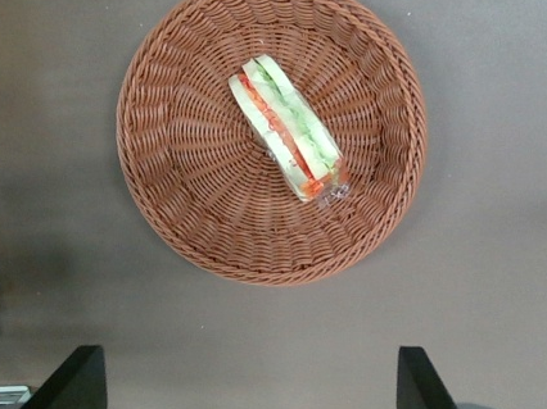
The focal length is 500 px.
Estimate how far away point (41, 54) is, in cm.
51.8
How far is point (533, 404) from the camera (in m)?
0.581
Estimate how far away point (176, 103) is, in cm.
51.3
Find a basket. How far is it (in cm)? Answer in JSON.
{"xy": [213, 194], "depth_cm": 53.1}
